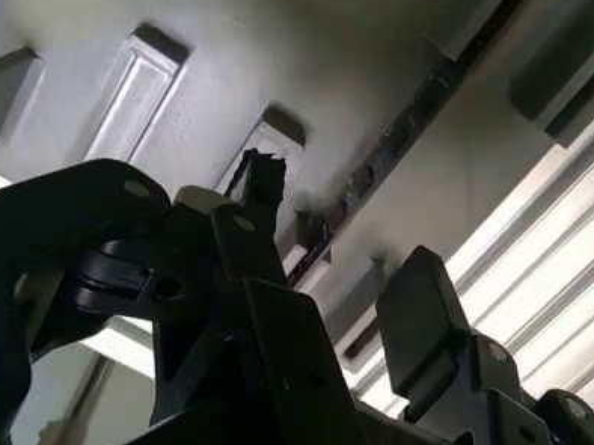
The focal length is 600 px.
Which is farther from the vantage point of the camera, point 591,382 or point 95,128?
point 591,382

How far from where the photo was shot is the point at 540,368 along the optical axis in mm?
259

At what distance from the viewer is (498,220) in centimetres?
22.7

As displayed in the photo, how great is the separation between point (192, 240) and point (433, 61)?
0.120m

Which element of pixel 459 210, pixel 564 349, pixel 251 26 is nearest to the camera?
pixel 251 26

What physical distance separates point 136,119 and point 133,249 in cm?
11.0

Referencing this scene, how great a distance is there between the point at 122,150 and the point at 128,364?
0.341 feet

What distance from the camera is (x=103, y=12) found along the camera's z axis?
0.620 feet

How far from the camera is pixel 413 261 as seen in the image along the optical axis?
149 millimetres

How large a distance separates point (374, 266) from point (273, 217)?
0.345 ft

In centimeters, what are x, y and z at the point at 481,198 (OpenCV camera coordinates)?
(6.7, -0.9, 21.5)

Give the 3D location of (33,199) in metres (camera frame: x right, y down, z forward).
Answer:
(-0.040, -0.003, 0.092)

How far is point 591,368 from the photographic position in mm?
259

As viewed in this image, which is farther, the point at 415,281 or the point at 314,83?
the point at 314,83

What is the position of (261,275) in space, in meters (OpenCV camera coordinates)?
(-0.006, 0.009, 0.101)

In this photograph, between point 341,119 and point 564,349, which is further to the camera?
point 564,349

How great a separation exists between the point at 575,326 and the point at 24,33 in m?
0.236

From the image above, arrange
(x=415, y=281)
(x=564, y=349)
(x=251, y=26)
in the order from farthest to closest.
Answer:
(x=564, y=349) → (x=251, y=26) → (x=415, y=281)

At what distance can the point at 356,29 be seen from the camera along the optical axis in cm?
19.0

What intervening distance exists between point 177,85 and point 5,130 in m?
0.062

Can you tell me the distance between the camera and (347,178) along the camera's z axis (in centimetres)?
21.2

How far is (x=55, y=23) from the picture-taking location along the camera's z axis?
19.1 centimetres

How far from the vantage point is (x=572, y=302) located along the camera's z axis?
24.4cm
